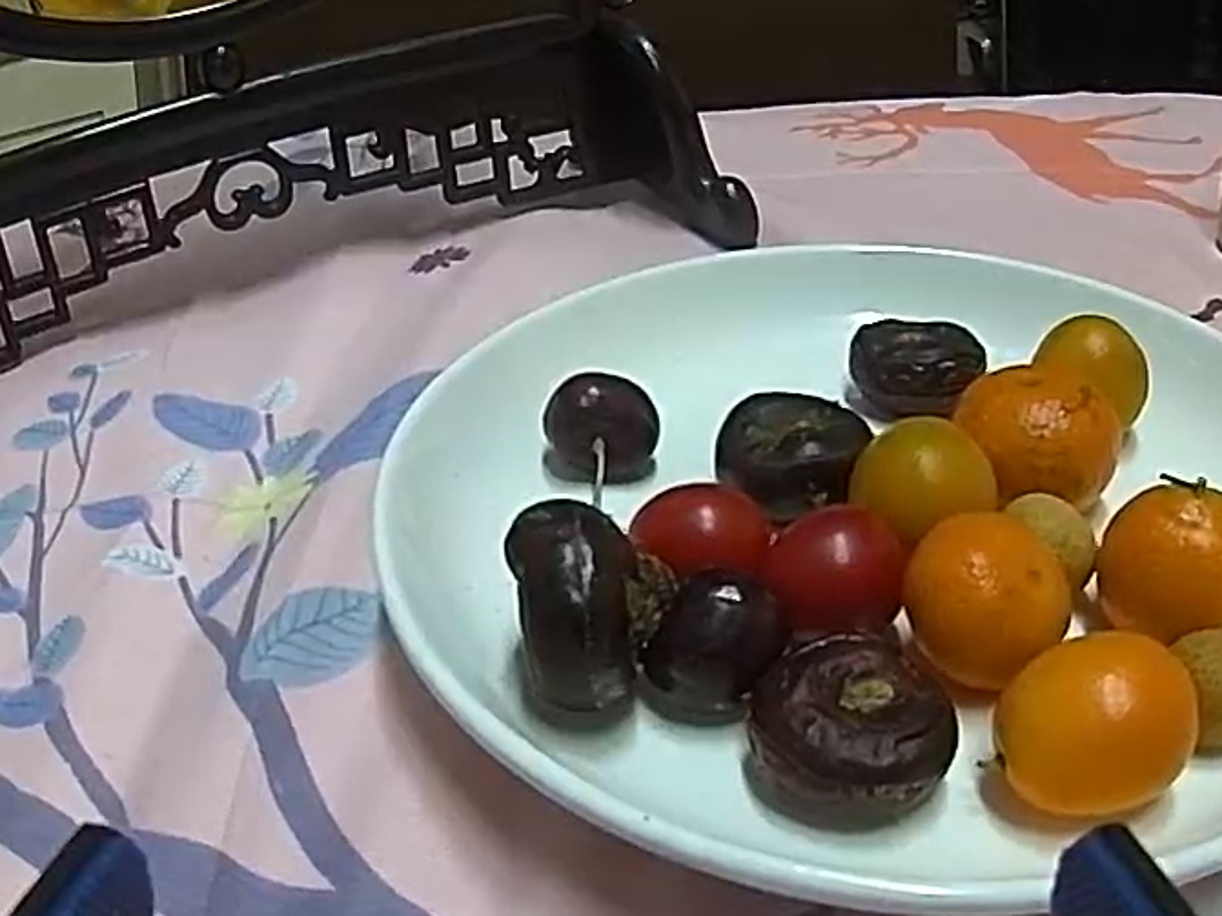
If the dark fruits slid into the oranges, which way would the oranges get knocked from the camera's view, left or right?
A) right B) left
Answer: A
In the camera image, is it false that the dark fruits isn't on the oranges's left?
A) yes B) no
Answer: A
